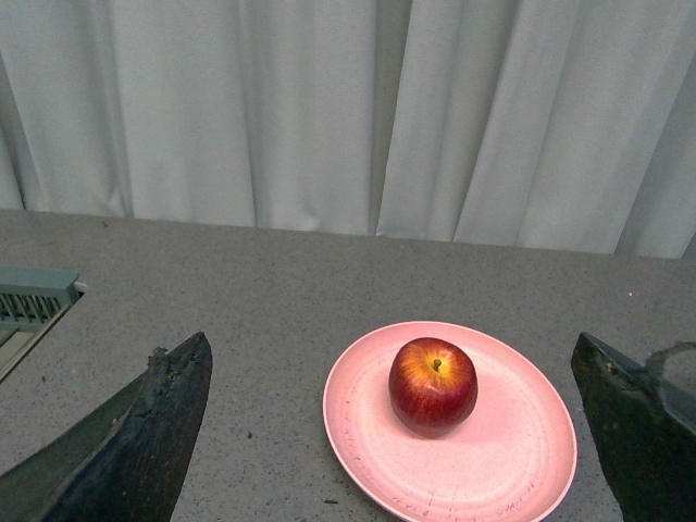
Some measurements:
**For the gripper to line itself up with the apple, does it need to move left or right?**
right

**Would the plate at x=504, y=467 be described as being to the right of the gripper?**
yes

**On screen, relative to the plate at x=504, y=467, is the apple up or down?**
up

